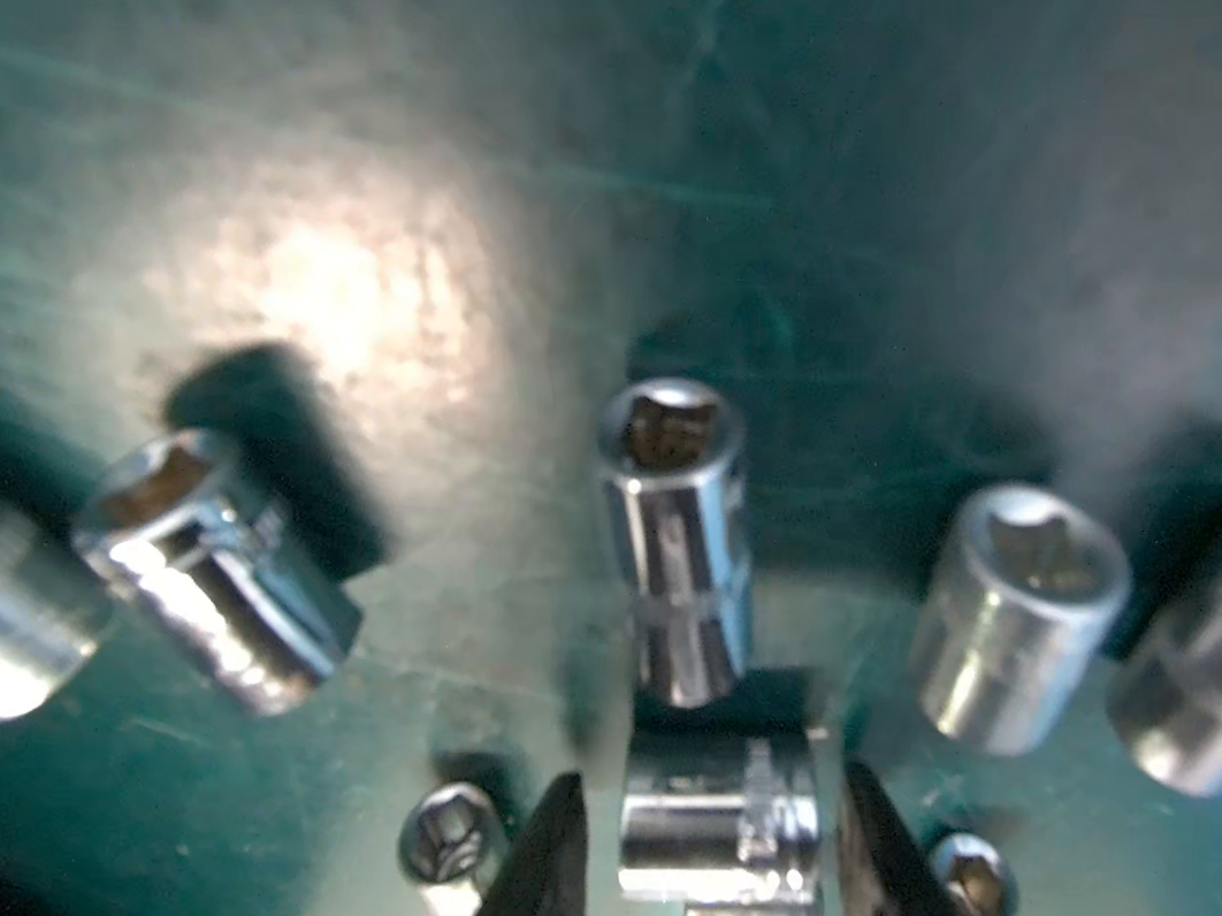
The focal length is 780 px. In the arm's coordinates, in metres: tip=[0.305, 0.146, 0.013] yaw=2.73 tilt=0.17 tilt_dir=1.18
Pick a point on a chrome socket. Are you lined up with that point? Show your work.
Chrome socket: at (717, 822)
Spot straight below the gripper: (696, 852)
Error right in the picture ≈ 0.002 m
Error up in the picture ≈ 0.016 m
Picture right, in the arm's axes = (cos(yaw), sin(yaw)) = (cos(2.73), sin(2.73)) = (-0.916, 0.400)
Picture up, in the arm's axes = (-sin(yaw), cos(yaw)) = (-0.400, -0.916)
Move = error right · picture right + error up · picture up = 0.002 · (-0.916, 0.400) + 0.016 · (-0.400, -0.916) = (-0.008, -0.014) m
New position = tip + move = (0.305, 0.146) + (-0.008, -0.014) = (0.297, 0.132) m
Distance to move = √((-0.008)² + (-0.014)²) = 0.016 m
Lined up (within 0.02 m)? 0.016 < 0.02, so yes
